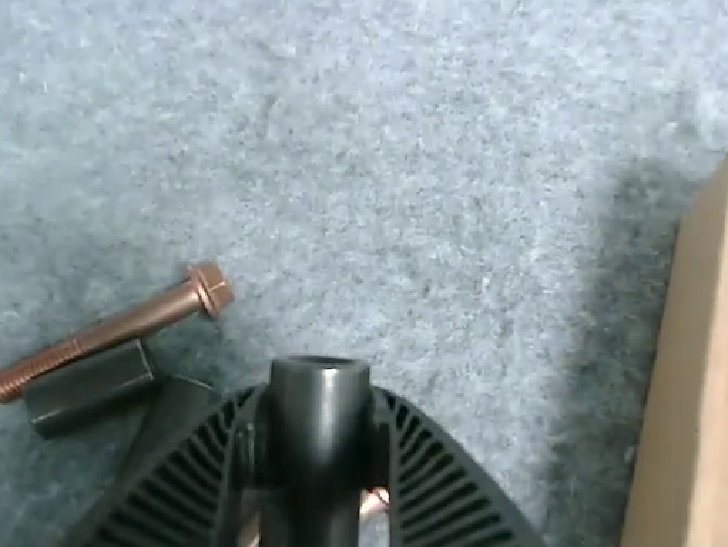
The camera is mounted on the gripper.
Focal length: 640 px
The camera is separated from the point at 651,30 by 28.2 cm.
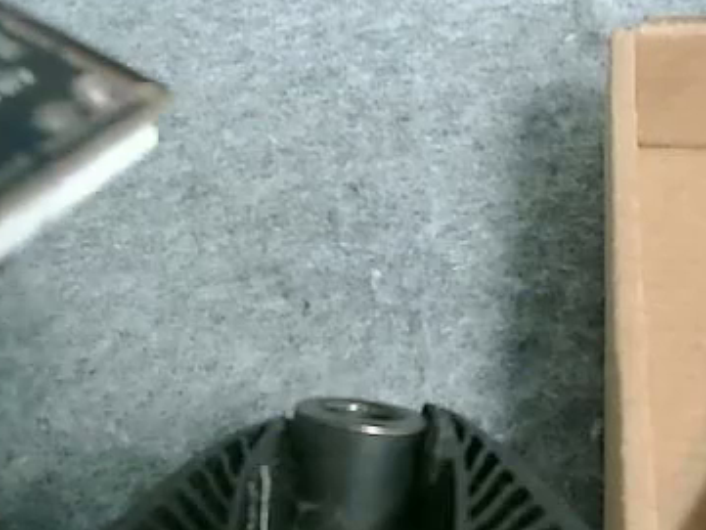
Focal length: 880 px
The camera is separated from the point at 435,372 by 20.7 cm.
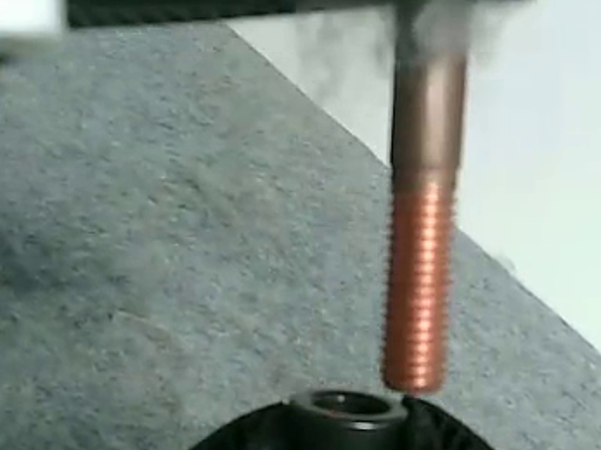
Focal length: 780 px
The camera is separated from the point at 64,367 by 27.1 cm.
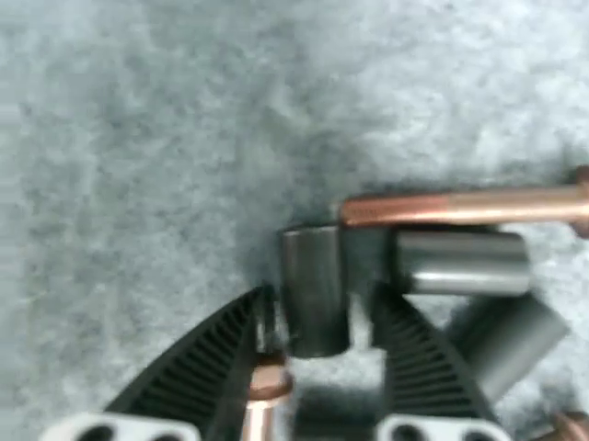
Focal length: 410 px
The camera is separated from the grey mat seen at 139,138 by 11.1 cm.
